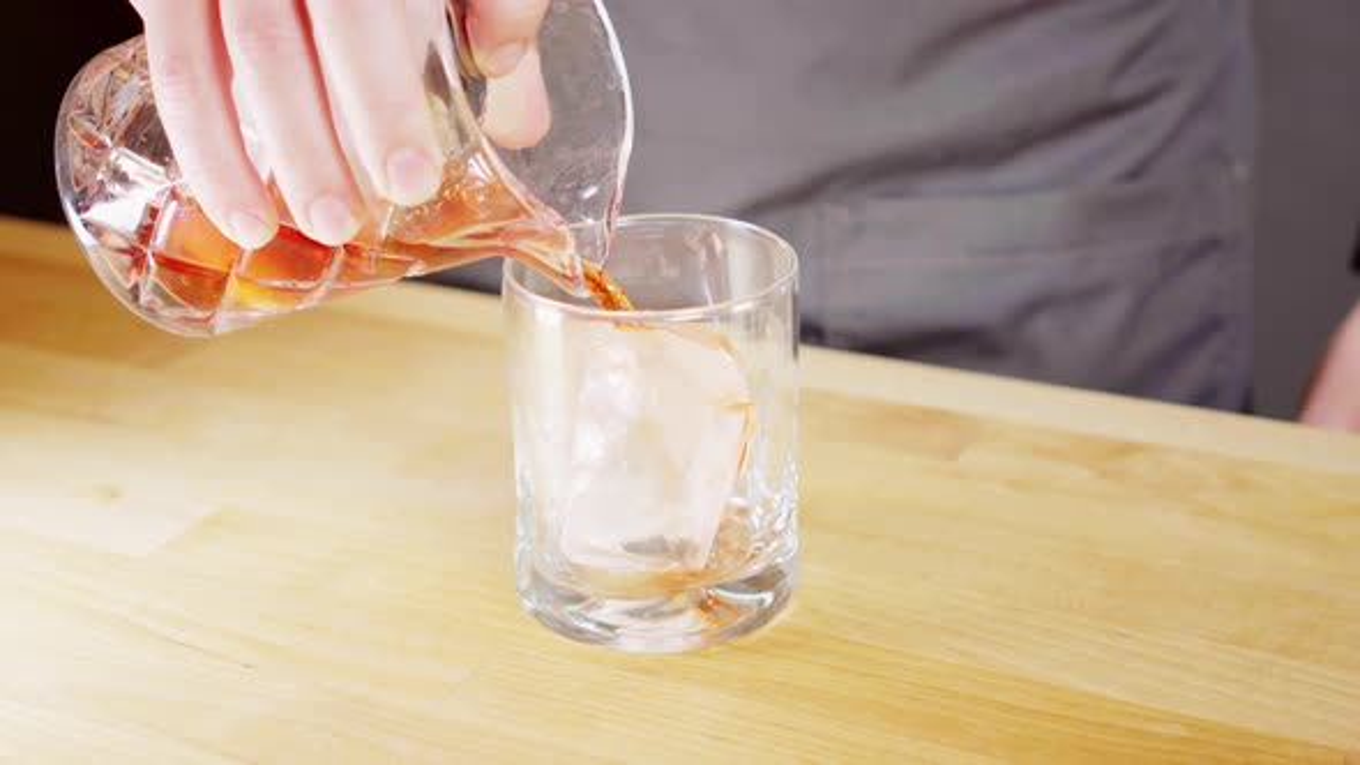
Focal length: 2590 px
Q1. I'm about to grab the large ice cube @ (641, 445). How wide is it?
A: 5.8 cm
B: 8.6 cm
A1. A: 5.8 cm

Q2. What is the longest dimension of the glass base @ (662, 614)?
A: 3.5 cm
B: 7.3 cm
A2. B: 7.3 cm

Q3. How far does the drinking glass rim @ (669, 312) sit from the glass base @ (662, 614)?
A: 9.3 cm
B: 41.7 cm
C: 19.7 cm
A3. A: 9.3 cm

Q4. What is the longest dimension of the drinking glass rim @ (669, 312)?
A: 8.0 cm
B: 4.9 cm
A4. A: 8.0 cm

